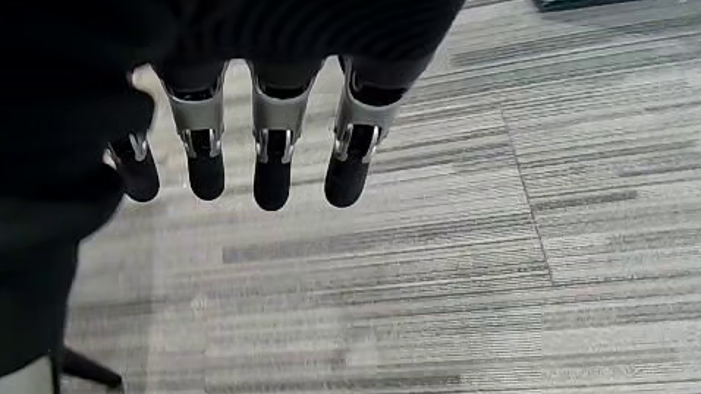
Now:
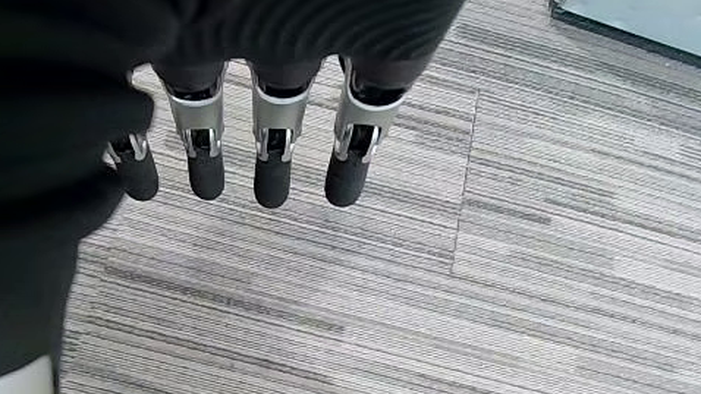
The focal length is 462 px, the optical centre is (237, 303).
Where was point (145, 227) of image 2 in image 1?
[230, 340]
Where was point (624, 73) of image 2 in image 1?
[642, 28]
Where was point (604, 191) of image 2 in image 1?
[681, 142]
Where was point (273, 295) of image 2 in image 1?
[372, 365]
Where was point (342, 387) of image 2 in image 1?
out of view
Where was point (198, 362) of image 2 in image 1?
out of view
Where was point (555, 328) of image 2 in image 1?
[700, 303]
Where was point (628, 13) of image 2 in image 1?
out of view
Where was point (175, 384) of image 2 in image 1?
out of view
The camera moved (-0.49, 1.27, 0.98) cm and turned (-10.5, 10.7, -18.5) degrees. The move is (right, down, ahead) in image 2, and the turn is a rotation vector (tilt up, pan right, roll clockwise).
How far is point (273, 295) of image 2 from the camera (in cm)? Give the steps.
In image 1: (372, 365)
Lens distortion: small
Corrected for the turn = (372, 365) rotated by (10.5, -10.7, 18.5) degrees = (270, 305)
Parallax in y = 305 − 295 = 10 px
Pixels from centre = 305 − 303 = 2 px
Depth = (focal length × move down − pixels from centre × move ahead) / parallax = (462 × 1.27 − 2 × 0.98) / 10 = (586.74 − 1.96) / 10 = 584.78 / 10 = 58.5 cm
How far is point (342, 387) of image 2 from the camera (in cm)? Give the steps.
In image 1: out of view, so can't triangulate
Estimated depth ≈ 57.0 cm
